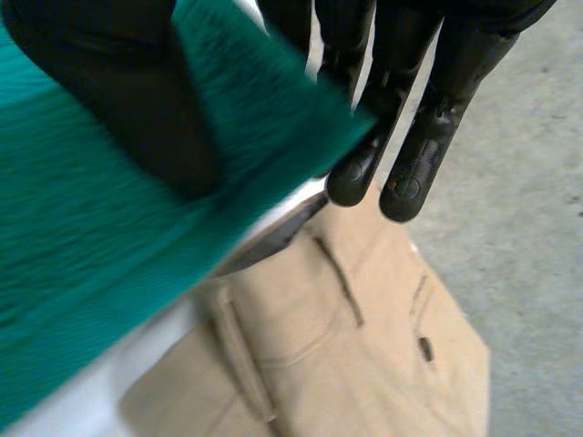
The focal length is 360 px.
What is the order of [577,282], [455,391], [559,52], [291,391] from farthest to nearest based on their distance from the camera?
1. [577,282]
2. [559,52]
3. [455,391]
4. [291,391]

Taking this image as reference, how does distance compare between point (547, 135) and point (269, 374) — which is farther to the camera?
point (547, 135)

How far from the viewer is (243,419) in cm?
13.4

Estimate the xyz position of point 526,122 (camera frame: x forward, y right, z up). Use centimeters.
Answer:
(44.7, 30.0, 11.7)

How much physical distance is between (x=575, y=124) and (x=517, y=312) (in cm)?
27.8

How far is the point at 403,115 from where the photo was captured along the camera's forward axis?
50.0cm

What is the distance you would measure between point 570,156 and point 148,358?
1.713 ft

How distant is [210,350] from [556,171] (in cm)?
49.6

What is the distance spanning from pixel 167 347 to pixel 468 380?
0.743 ft

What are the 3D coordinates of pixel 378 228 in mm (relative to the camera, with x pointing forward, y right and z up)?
(230, 58, -9)

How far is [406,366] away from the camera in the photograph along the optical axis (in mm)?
191

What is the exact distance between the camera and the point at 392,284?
219 mm

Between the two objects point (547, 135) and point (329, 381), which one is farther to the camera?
point (547, 135)

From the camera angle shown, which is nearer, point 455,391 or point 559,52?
point 455,391

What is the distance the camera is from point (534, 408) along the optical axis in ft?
1.91

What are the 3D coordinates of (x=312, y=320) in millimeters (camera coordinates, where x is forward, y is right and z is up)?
(137, 9, -40)

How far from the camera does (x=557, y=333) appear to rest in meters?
0.53

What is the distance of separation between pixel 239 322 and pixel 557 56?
19.24 inches

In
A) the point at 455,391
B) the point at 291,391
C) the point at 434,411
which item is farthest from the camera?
the point at 455,391

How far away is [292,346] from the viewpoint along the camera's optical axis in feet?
0.43

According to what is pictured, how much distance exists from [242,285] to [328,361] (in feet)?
0.15

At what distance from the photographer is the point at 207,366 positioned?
14.6cm

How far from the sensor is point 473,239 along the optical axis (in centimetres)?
52.3
